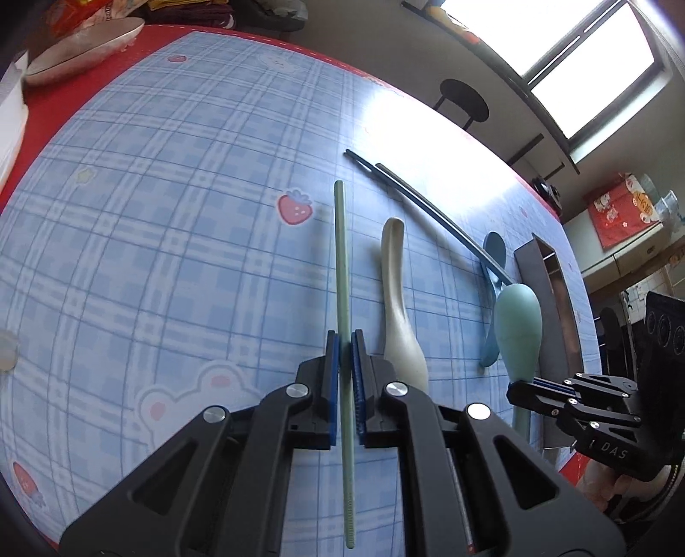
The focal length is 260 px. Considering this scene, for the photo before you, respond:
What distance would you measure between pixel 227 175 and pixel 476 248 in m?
0.223

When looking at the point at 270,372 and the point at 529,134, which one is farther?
the point at 529,134

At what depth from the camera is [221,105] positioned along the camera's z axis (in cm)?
18.5

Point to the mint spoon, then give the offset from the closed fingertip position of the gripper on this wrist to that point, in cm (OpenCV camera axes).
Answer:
(518,325), offset (11.6, -0.1, 1.4)

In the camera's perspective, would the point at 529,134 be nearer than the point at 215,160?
No

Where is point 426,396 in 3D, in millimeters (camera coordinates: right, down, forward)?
(27, 39, 75)

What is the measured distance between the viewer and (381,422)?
0.072 m

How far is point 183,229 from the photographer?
13.1cm

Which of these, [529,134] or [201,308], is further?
[529,134]

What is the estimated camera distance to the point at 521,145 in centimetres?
114.6

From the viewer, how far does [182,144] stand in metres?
0.152

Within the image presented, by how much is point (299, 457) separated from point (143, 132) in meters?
0.246

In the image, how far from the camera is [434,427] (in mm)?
61

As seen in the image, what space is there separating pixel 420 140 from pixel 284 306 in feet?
0.984

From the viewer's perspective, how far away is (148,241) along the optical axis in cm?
11.8

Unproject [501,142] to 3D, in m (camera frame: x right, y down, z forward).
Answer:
(0.902, -0.751, 1.166)

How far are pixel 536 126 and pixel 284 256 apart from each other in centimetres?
163.9

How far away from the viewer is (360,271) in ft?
0.578

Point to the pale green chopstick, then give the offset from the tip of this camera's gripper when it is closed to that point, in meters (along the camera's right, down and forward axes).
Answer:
[341,257], offset (0.000, -0.044, 0.014)
